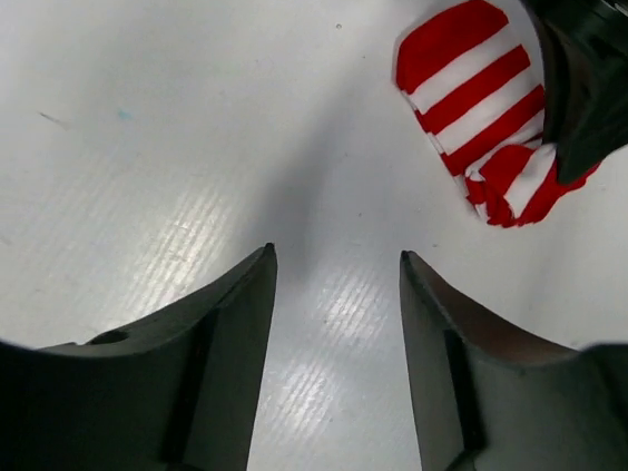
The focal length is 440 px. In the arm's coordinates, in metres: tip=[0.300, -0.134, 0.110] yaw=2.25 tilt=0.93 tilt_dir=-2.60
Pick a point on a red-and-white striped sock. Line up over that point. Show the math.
Red-and-white striped sock: at (465, 78)
Spot straight below the gripper: (311, 243)
Gap right in the picture ~ 0.095 m
Gap up in the picture ~ 0.103 m
Picture right, in the arm's axes = (cos(yaw), sin(yaw)) = (cos(2.25), sin(2.25)) = (-0.628, 0.778)
Picture up, in the arm's axes = (-sin(yaw), cos(yaw)) = (-0.778, -0.628)
Move = gap right * picture right + gap up * picture up = 0.095 * (-0.628, 0.778) + 0.103 * (-0.778, -0.628) = (-0.140, 0.009) m
Goal = tip + move = (0.300, -0.134) + (-0.140, 0.009) = (0.160, -0.125) m
Distance to move = sqrt((-0.140)**2 + 0.009**2) = 0.140 m
Lined up already (within 0.02 m)? 0.140 >= 0.02, so no
